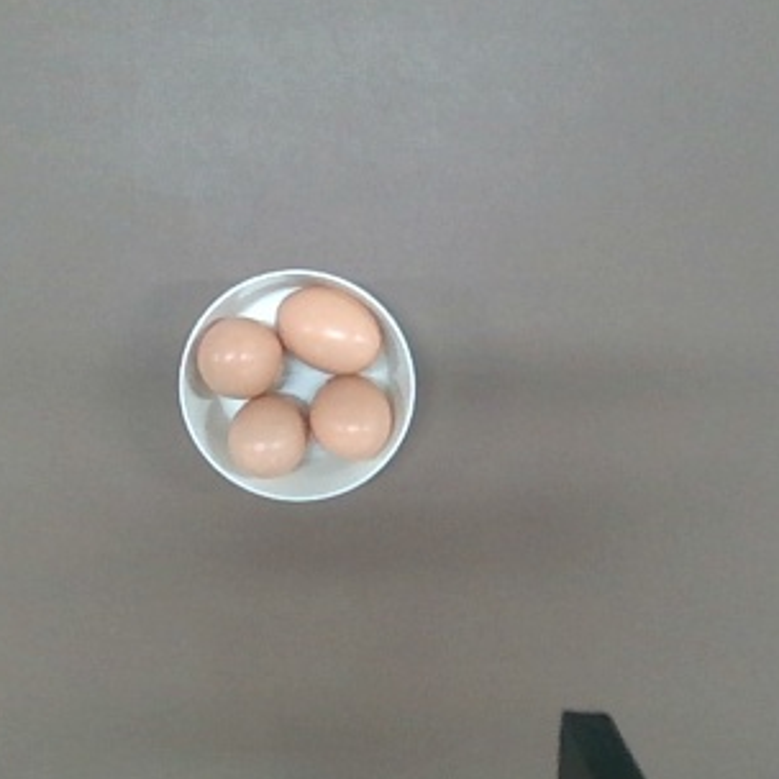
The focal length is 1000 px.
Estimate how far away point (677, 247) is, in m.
0.54
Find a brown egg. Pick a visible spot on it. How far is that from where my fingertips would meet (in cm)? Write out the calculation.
Where the fingertips would meet: pixel (276, 734), depth ≈ 16.4 cm
Brown egg: pixel (349, 408), depth ≈ 50.4 cm
Ahead = object depth − fingertip depth = 50.4 − 16.4 = 34.0 cm
Right of the fingertips ≈ 1.5 cm
Down from the fingertips ≈ -4.2 cm
Straight-line distance = √(ahead² + right² + down²) = √(34.0² + 1.5² + (-4.2)²) = 34.3 cm
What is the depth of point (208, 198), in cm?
53.3
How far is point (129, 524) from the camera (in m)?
0.57
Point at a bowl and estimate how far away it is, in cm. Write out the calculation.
Position in the image: (321, 477)
Edges: (180, 385), (413, 385)
Apparent size = 413 − 180 = 233 px
Real size ≈ 12.0 cm
Distance from the camera = focal length × real size ÷ apparent size = 1000 × 12.0 ÷ 233 = 51.5 cm
